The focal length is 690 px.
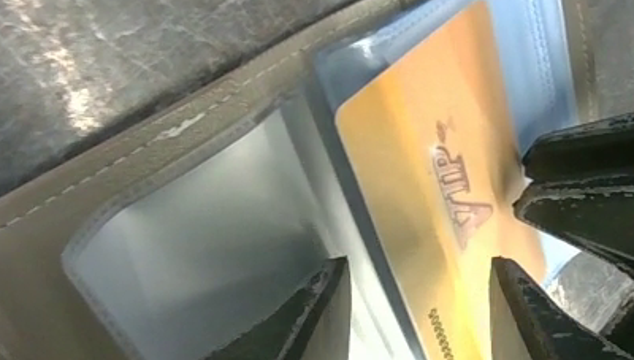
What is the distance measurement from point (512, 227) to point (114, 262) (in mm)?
99

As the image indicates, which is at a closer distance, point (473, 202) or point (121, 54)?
point (121, 54)

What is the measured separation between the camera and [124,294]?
0.128 m

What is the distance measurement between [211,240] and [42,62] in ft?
0.138

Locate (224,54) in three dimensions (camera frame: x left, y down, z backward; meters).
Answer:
(0.017, -0.023, -0.132)

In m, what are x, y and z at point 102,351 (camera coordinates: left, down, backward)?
(0.037, 0.030, -0.128)

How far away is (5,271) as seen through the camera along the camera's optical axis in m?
0.118

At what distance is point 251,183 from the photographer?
0.450 feet

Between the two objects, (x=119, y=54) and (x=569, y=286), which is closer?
(x=119, y=54)

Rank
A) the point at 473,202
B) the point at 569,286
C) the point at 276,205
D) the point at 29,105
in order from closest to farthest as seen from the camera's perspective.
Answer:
the point at 29,105 → the point at 276,205 → the point at 473,202 → the point at 569,286

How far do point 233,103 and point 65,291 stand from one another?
0.142ft

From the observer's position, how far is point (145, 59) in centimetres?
12.5

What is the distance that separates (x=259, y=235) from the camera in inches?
5.55

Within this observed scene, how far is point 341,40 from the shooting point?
5.60 inches

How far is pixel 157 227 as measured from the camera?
0.422 feet

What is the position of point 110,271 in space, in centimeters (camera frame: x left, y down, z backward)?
(3.5, 1.6, -12.6)

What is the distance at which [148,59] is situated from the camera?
0.125 meters

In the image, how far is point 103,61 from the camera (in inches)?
4.76

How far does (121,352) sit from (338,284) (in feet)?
0.133

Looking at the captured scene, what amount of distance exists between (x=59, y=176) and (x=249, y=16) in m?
0.044

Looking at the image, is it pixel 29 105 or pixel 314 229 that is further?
pixel 314 229

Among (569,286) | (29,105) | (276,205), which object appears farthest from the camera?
(569,286)

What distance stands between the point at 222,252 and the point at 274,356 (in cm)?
4.5
